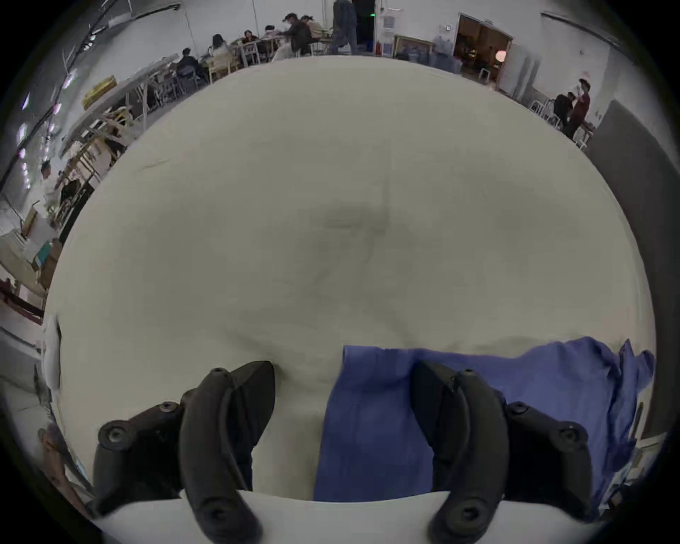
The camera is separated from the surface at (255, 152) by 19.8 centimeters.
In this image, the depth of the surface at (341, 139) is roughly 20.4 centimeters.
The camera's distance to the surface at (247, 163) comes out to 19.7 centimeters.
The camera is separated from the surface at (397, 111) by 21.5 centimeters.
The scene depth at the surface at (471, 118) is 22.2 centimeters.
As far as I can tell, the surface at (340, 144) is 20.3 centimeters from the camera.
